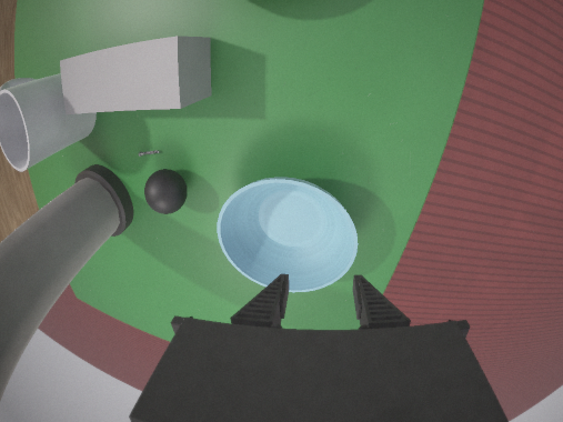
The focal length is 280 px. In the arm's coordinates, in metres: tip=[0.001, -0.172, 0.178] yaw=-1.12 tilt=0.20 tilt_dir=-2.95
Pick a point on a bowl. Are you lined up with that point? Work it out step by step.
Bowl: at (288, 233)
Going straight down, the gripper lands at: (327, 198)
Offset right in the image ≈ -0.039 m
Offset up in the image ≈ -0.050 m
Image right, in the arm's axes = (cos(yaw), sin(yaw)) = (cos(-1.12), sin(-1.12)) = (0.436, -0.900)
Image up, in the arm's axes = (-sin(yaw), cos(yaw)) = (0.900, 0.436)
Move = offset right · image right + offset up · image up = -0.039 · (0.436, -0.900) + (-0.050) · (0.900, 0.436) = (-0.062, 0.013) m
Target = tip + move = (0.001, -0.172) + (-0.062, 0.013) = (-0.061, -0.159) m
Distance to move = √((-0.062)² + 0.013²) = 0.063 m
Lined up (within 0.02 m)? 0.063 ≥ 0.02, so no
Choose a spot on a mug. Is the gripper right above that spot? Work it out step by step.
Mug: at (38, 120)
Going straight down, the gripper lands at: (327, 198)
Offset right in the image ≈ -0.247 m
Offset up in the image ≈ 0.094 m
Image right, in the arm's axes = (cos(yaw), sin(yaw)) = (cos(-1.12), sin(-1.12)) = (0.436, -0.900)
Image up, in the arm's axes = (-sin(yaw), cos(yaw)) = (0.900, 0.436)
Move = offset right · image right + offset up · image up = -0.247 · (0.436, -0.900) + 0.094 · (0.900, 0.436) = (-0.023, 0.263) m
Target = tip + move = (0.001, -0.172) + (-0.023, 0.263) = (-0.022, 0.091) m
Distance to move = √((-0.023)² + 0.263²) = 0.264 m
Lined up (within 0.02 m)? 0.264 ≥ 0.02, so no
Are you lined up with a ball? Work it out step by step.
Ball: at (166, 191)
Going straight down, the gripper lands at: (327, 198)
Offset right in the image ≈ -0.140 m
Offset up in the image ≈ 0.009 m
Image right, in the arm's axes = (cos(yaw), sin(yaw)) = (cos(-1.12), sin(-1.12)) = (0.436, -0.900)
Image up, in the arm's axes = (-sin(yaw), cos(yaw)) = (0.900, 0.436)
Move = offset right · image right + offset up · image up = -0.140 · (0.436, -0.900) + 0.009 · (0.900, 0.436) = (-0.053, 0.130) m
Target = tip + move = (0.001, -0.172) + (-0.053, 0.130) = (-0.052, -0.042) m
Distance to move = √((-0.053)² + 0.130²) = 0.140 m
Lined up (within 0.02 m)? 0.140 ≥ 0.02, so no
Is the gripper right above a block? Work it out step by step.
Block: at (139, 76)
Going straight down, the gripper lands at: (327, 198)
Offset right in the image ≈ -0.134 m
Offset up in the image ≈ 0.111 m
Image right, in the arm's axes = (cos(yaw), sin(yaw)) = (cos(-1.12), sin(-1.12)) = (0.436, -0.900)
Image up, in the arm's axes = (-sin(yaw), cos(yaw)) = (0.900, 0.436)
Move = offset right · image right + offset up · image up = -0.134 · (0.436, -0.900) + 0.111 · (0.900, 0.436) = (0.041, 0.169) m
Target = tip + move = (0.001, -0.172) + (0.041, 0.169) = (0.042, -0.003) m
Distance to move = √(0.041² + 0.169²) = 0.174 m
Lined up (within 0.02 m)? 0.174 ≥ 0.02, so no
